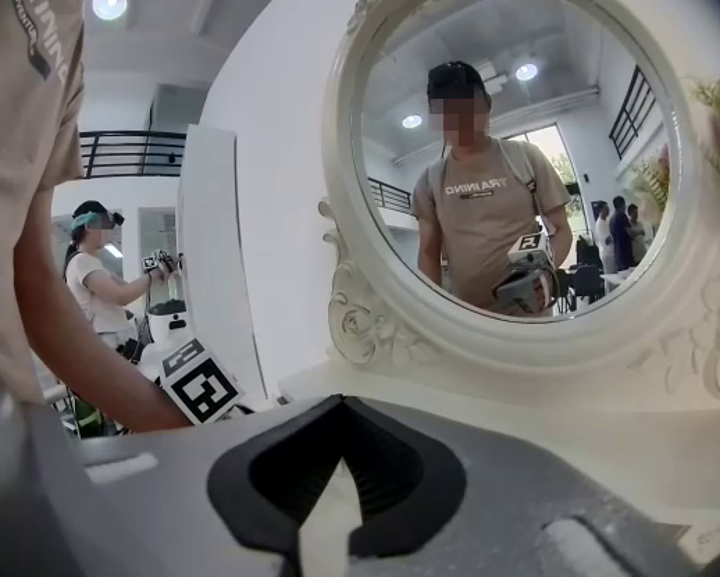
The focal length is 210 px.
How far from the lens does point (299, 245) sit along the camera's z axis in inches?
20.29

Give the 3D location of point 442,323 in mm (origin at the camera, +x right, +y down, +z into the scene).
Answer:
(100, 41, 244)

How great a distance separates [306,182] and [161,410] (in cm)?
50.1

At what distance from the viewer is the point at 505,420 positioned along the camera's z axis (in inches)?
7.18

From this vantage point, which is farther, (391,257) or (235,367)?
(235,367)

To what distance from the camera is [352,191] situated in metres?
0.327

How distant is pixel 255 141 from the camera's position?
663 millimetres

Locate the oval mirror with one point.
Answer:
(510, 156)

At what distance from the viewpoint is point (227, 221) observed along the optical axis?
0.812 metres

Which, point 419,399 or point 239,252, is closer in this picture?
point 419,399

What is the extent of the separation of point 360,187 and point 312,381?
1.145 ft

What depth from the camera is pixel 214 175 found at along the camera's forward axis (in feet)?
2.521

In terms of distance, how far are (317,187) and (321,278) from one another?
20.5 cm

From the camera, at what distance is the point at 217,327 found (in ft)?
2.495

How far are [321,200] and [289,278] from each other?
0.280 metres

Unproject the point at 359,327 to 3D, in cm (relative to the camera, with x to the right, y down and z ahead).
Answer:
(-0.1, 6.3, 33.4)

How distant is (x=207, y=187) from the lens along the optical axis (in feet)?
2.454

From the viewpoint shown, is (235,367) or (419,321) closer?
(419,321)
